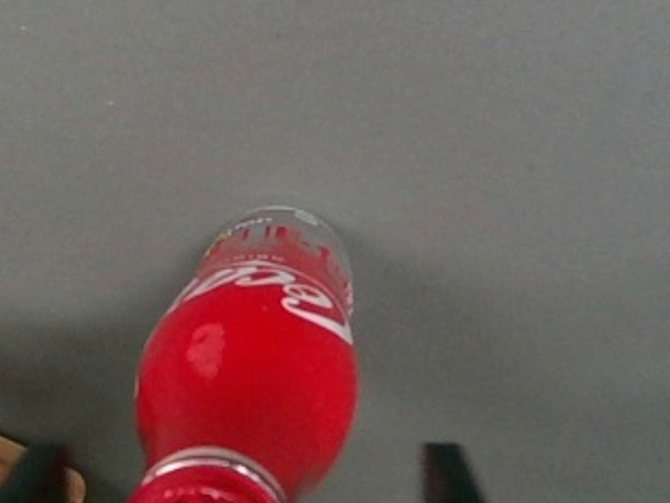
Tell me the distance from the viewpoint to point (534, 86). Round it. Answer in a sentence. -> The distance between the lens and point (534, 86) is 29 cm.
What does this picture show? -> It shows a red bottle with white lettering on a grey surface, with blurry dark gripper fingers at the bottom edge and part of a brown object in the lower left corner.
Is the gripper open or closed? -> It is open.
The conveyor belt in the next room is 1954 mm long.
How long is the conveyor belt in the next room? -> 1954 mm
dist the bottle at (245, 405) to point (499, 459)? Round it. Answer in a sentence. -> As the crow flies, the bottle at (245, 405) to point (499, 459) is 19 cm.
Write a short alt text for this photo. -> A red Coca-Cola bottle on a plain grey surface, seen from above.
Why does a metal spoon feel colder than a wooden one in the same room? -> Metal conducts heat away from your hand faster than wood does.
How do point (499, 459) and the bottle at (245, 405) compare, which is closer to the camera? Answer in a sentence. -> From the camera's viewpoint, the closer of point (499, 459) and the bottle at (245, 405) is the bottle at (245, 405).
